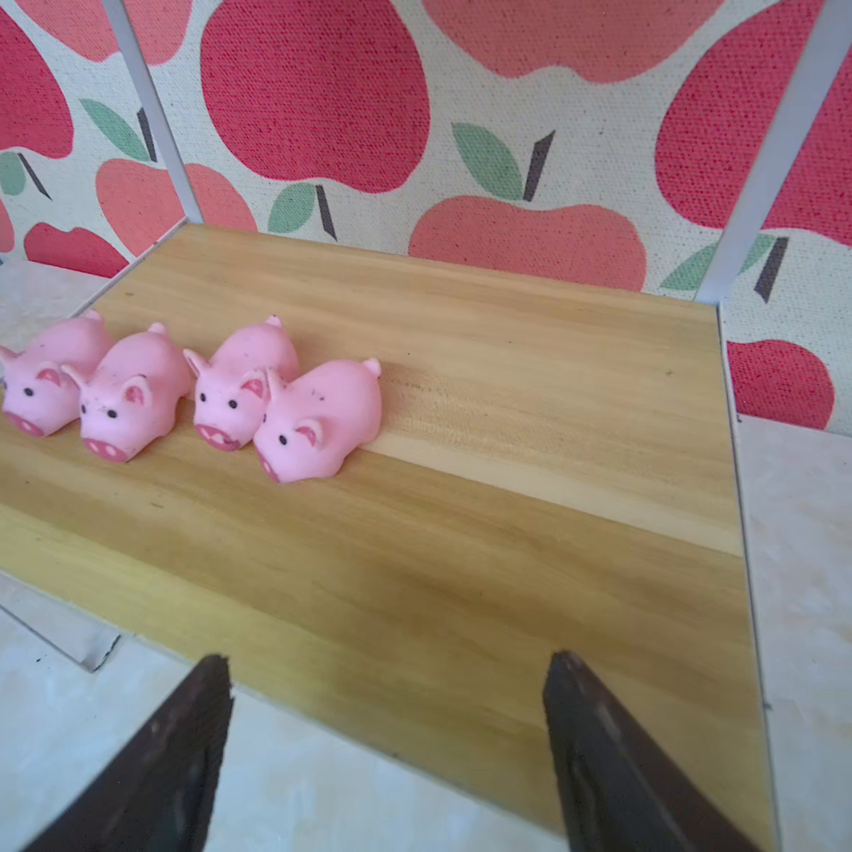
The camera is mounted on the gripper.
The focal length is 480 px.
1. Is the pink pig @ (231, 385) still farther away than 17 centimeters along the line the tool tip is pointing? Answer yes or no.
no
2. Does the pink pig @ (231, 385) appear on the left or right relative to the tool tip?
For the pink pig @ (231, 385), it's left.
